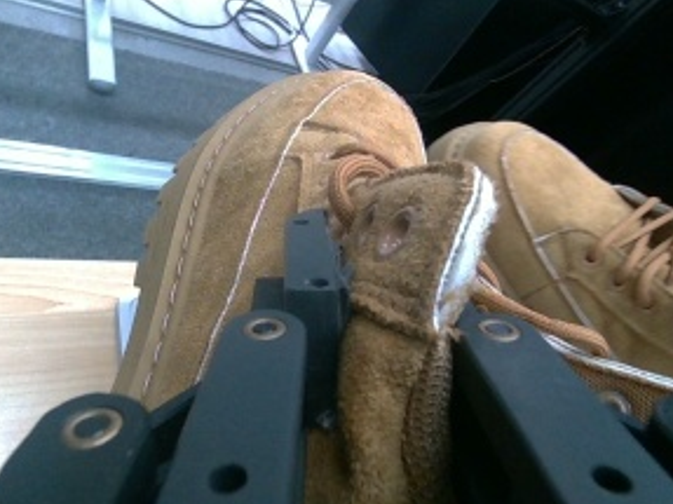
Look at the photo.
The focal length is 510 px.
> How much farther from the camera is the point at (80,324) than the point at (531,205)? A rough figure will do.
That's about 7 cm.
> What's the range from the camera to the point at (273,383)? A rough figure will do.
That's 6 cm.
> Depth of the point at (381,10) from the viewer? A rough figure will do.
Depth: 182 cm.
> For this image, determine the depth of the point at (24,78). A rough figure will do.
121 cm from the camera.
> For this image, determine the depth of the point at (153,125). A rough figure will do.
I'd say 137 cm.
> Compute the depth of the point at (106,226) in camera coordinates. A rough figure will do.
I'd say 114 cm.
